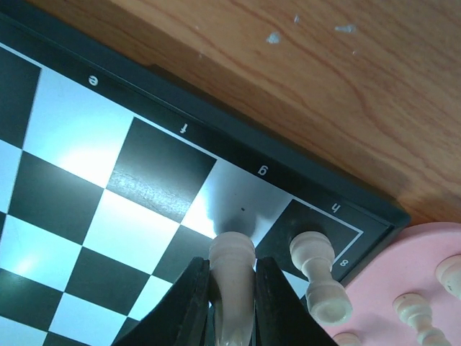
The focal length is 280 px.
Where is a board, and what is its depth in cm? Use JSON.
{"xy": [125, 173], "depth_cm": 10.3}
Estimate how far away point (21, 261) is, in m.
0.12
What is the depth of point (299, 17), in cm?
9.4
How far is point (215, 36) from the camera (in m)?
0.10
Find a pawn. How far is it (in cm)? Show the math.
Location: (311, 249)
Edge pixels: (305, 232), (336, 325)
Apparent size = sqrt((336 - 305)^2 + (325 - 232)^2) = 98 px
Real size: about 3.3 cm
Depth = focal length * real size / apparent size = 280 * 3.3 / 98 = 9.4 cm
